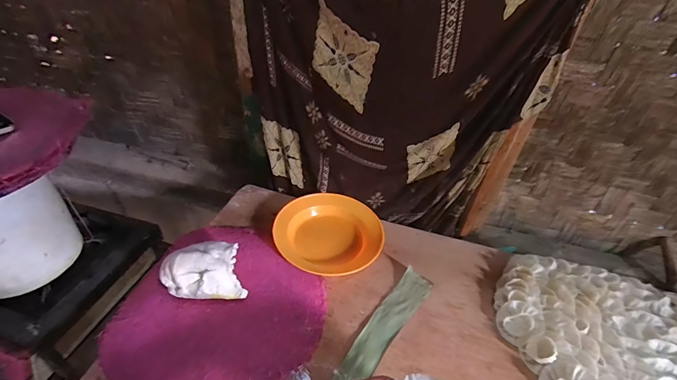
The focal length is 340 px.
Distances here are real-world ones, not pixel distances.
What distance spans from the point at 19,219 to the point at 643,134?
1.142 metres

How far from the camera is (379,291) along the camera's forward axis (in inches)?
24.98

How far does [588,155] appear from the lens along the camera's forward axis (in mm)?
732

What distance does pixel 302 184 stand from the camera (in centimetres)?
80.1

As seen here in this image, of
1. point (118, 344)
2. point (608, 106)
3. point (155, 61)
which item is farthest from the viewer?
point (155, 61)

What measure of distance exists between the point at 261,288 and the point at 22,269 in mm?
440

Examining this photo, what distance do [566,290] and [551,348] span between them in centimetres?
12.7

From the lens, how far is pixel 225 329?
1.813 ft

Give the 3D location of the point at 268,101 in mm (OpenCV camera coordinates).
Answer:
(-142, -180, 690)

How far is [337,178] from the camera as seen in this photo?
765mm

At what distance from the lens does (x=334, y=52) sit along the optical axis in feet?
1.945

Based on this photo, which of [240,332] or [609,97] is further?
[609,97]

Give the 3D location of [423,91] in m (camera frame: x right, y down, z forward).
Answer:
(0.149, -0.173, 0.599)

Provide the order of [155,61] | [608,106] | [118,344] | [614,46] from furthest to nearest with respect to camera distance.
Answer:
[155,61], [608,106], [614,46], [118,344]

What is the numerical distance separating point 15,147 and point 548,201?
1081mm

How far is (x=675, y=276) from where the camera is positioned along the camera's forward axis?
0.741m

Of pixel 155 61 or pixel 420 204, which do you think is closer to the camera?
pixel 420 204

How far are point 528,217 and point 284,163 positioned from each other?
0.621 metres

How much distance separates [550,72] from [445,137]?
0.619 ft

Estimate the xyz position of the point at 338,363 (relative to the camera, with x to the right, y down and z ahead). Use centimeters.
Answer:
(0.0, 26.9, 52.7)

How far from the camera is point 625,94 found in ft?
2.097

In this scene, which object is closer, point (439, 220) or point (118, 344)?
point (118, 344)

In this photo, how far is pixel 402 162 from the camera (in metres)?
0.691
